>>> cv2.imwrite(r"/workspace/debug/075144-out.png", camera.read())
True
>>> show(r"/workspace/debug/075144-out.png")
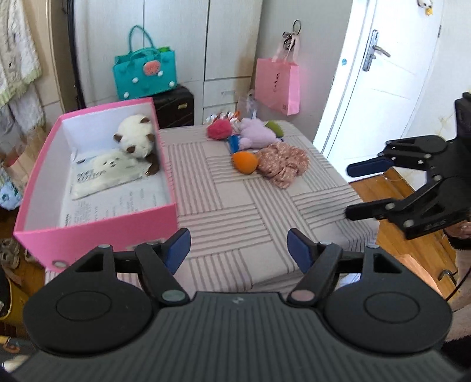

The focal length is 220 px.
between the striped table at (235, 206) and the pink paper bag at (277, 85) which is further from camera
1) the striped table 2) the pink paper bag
2) the pink paper bag
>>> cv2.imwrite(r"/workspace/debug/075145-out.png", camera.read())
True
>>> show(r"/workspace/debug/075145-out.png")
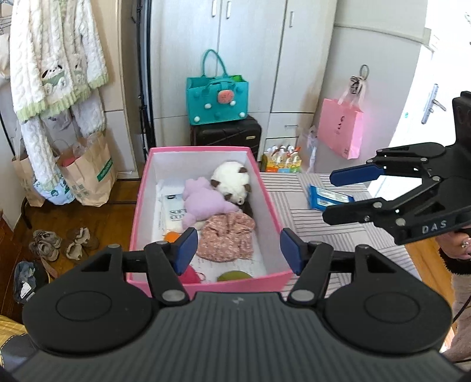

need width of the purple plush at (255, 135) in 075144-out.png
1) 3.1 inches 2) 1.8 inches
1) 3.1 inches
